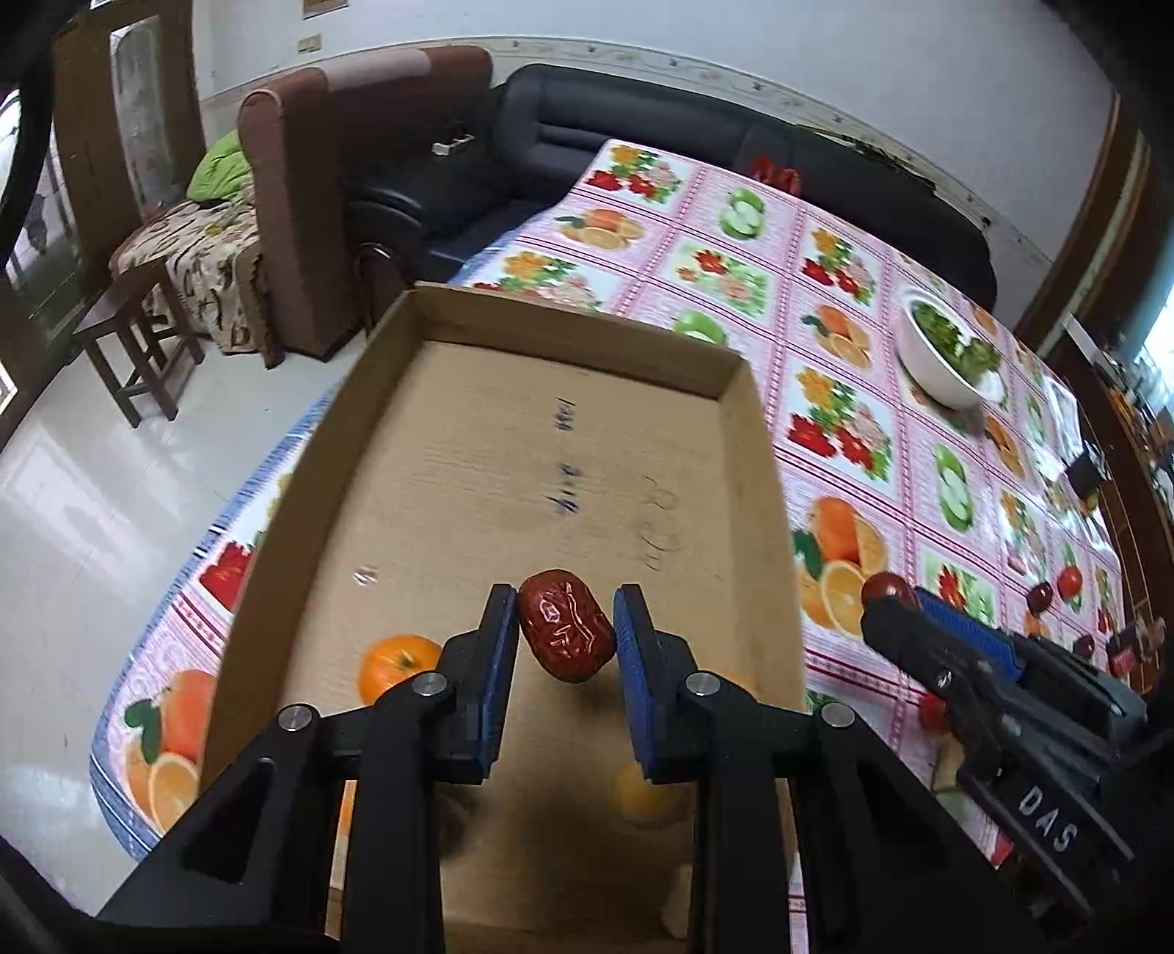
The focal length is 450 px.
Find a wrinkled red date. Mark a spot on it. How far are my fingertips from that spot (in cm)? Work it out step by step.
Where the fingertips would meet: at (564, 599), depth ≈ 13.1 cm
Wrinkled red date: at (567, 635), depth ≈ 11.0 cm
Forward = object depth − fingertip depth = 11.0 − 13.1 = -2.1 cm
Right of the fingertips ≈ 0.1 cm
Down from the fingertips ≈ 0.4 cm
Straight-line distance = √(forward² + right² + down²) = √((-2.1)² + 0.1² + 0.4²) = 2.1 cm
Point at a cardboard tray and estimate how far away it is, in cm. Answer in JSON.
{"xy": [756, 470], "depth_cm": 21.6}
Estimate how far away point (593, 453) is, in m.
0.231
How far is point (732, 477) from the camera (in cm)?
23.4
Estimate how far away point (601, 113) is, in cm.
106.5
